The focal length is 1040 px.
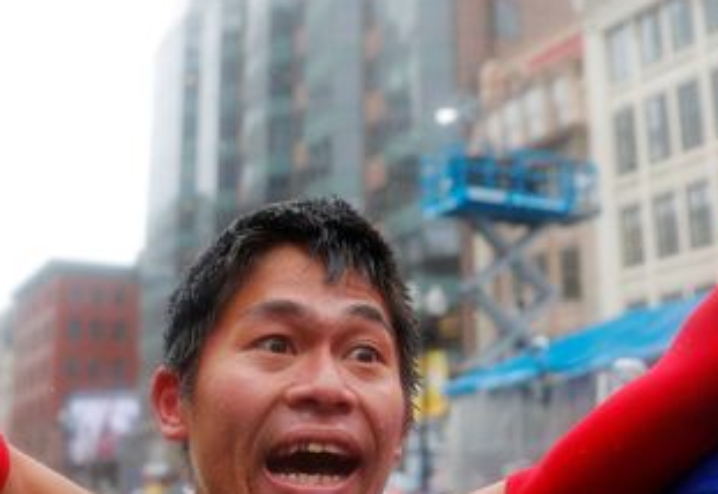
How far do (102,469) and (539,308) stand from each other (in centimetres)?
4335

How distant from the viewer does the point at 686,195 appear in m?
31.0

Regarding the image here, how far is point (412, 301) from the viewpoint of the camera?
2003mm

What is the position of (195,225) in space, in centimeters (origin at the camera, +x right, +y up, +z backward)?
(-1000, 135, -6391)

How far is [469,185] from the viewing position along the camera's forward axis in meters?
25.9

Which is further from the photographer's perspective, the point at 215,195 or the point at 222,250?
the point at 215,195

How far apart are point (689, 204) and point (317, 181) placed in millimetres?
24225

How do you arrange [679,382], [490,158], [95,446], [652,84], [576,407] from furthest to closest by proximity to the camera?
[95,446] > [652,84] > [490,158] > [576,407] > [679,382]

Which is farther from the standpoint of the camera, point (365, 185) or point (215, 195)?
point (215, 195)

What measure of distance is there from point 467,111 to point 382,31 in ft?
71.3

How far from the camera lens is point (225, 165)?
198 feet

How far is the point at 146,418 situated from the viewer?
6232cm

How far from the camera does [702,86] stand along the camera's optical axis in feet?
100

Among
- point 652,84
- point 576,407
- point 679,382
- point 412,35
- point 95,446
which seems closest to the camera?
point 679,382

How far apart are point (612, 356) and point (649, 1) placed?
25096mm

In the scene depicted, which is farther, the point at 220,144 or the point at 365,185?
the point at 220,144

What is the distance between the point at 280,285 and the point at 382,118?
151 feet

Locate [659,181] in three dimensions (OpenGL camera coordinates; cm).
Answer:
(938, 206, -3205)

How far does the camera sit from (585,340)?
10.8 metres

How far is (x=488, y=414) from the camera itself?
38.8ft

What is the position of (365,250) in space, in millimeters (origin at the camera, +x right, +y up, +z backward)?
(13, -6, -1848)

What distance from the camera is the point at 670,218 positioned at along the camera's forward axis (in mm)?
31613

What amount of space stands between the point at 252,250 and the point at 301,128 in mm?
53645
